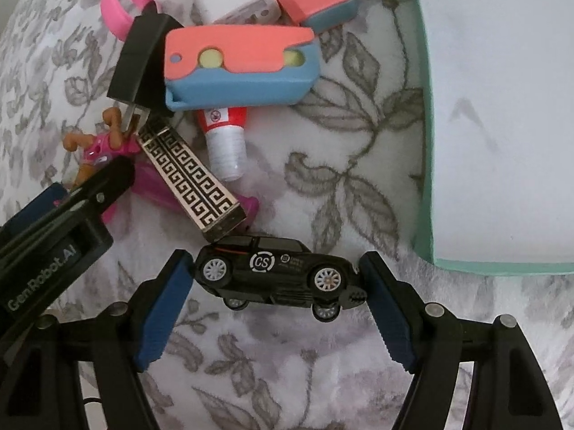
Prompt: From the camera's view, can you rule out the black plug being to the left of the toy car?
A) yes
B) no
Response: B) no

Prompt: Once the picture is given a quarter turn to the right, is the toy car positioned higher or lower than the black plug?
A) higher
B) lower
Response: B) lower

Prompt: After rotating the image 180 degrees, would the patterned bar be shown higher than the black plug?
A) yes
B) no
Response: A) yes

